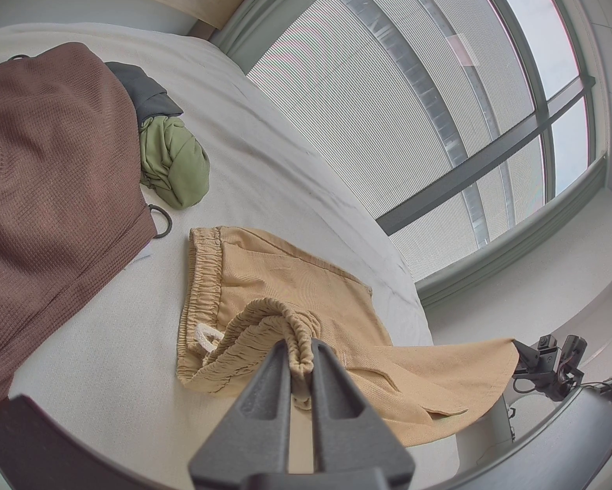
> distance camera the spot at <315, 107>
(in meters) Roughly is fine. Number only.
1.00
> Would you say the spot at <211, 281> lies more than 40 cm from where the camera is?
No
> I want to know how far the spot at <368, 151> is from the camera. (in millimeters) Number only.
1176
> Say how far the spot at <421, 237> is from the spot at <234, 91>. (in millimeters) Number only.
1554
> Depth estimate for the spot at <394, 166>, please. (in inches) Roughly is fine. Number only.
49
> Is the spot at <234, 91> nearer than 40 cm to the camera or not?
No
